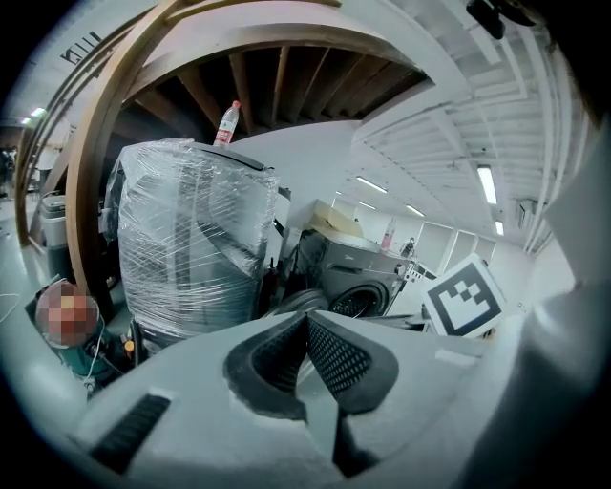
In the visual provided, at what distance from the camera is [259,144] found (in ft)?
4.968

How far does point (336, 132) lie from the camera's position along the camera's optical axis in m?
1.725

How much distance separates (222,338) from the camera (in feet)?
0.219

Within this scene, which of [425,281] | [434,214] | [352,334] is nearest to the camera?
[352,334]

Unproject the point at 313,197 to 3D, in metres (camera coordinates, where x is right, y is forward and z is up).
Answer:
(0.110, 1.957, 0.603)

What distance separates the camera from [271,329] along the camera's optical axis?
0.083m

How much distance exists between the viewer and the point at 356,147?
2505 millimetres

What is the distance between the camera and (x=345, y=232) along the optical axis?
1.450m

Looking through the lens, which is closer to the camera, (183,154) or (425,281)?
(183,154)

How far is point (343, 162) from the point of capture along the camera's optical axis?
192.5 cm

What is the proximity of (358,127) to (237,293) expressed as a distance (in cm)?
250.5

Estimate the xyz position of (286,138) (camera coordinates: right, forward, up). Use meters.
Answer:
(-0.235, 1.583, 1.273)

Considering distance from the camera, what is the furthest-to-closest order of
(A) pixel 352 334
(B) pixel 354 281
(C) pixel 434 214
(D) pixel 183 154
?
(C) pixel 434 214 > (B) pixel 354 281 > (D) pixel 183 154 > (A) pixel 352 334

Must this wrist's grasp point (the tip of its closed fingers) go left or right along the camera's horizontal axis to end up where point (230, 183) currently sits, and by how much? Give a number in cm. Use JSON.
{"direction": "left", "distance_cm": 25.9}

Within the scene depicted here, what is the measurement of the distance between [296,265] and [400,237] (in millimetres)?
6454

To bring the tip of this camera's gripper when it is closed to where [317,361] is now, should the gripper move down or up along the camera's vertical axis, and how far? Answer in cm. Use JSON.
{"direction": "down", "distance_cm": 3.4}

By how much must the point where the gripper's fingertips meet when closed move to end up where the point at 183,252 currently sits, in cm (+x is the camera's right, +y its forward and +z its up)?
(-42.9, 30.1, 1.1)

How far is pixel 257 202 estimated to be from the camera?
0.516 meters

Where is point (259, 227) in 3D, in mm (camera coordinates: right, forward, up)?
(-188, 567, 51)

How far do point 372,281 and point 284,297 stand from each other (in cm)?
76.8

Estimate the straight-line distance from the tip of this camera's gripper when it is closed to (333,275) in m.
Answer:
0.564

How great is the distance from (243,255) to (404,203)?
19.999 ft

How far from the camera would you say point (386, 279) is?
0.741 meters

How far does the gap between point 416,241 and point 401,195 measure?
2.512 metres

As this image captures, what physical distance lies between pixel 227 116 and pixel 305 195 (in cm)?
151.9

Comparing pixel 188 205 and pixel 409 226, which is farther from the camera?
pixel 409 226

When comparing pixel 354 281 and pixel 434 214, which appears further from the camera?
pixel 434 214
